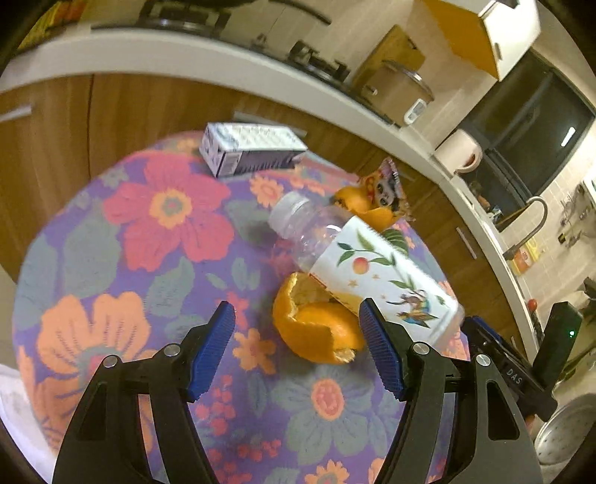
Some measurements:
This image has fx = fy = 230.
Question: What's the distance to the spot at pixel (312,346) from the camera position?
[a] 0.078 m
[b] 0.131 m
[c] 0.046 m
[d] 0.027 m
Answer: [b] 0.131 m

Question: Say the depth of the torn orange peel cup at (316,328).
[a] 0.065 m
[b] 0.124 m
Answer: [b] 0.124 m

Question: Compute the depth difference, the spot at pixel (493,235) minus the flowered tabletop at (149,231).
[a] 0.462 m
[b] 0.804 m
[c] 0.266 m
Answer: [b] 0.804 m

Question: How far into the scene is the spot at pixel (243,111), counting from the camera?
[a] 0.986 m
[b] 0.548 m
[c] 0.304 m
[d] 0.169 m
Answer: [c] 0.304 m

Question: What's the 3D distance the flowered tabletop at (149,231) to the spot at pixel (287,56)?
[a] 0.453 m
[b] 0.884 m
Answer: [a] 0.453 m

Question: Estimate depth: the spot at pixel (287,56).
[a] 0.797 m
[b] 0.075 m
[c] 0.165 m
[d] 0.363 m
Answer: [d] 0.363 m

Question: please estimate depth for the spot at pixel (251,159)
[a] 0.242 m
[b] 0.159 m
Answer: [a] 0.242 m

